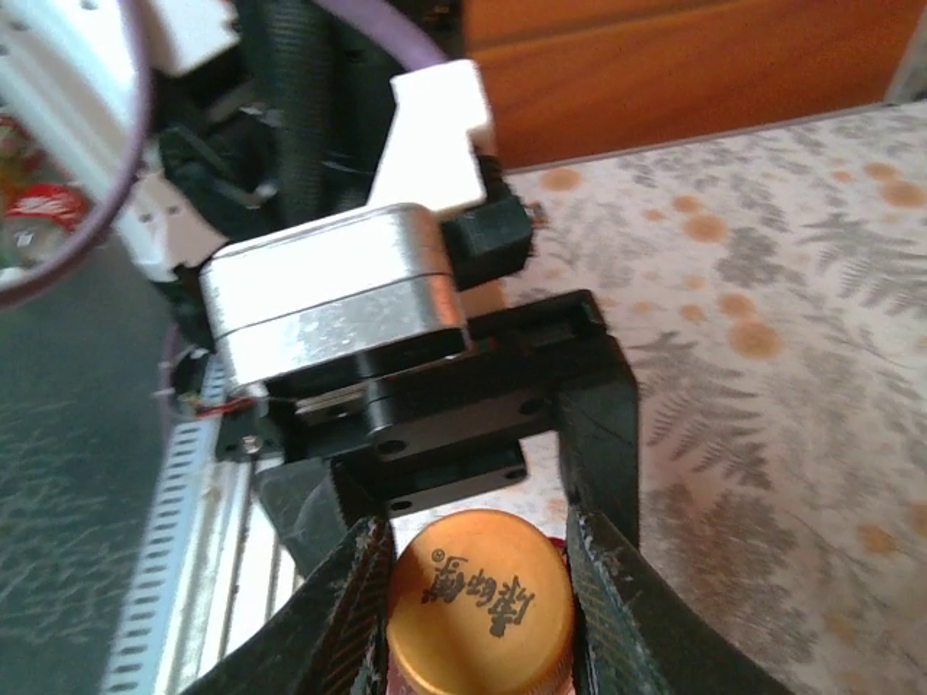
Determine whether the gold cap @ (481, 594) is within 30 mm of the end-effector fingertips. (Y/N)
Y.
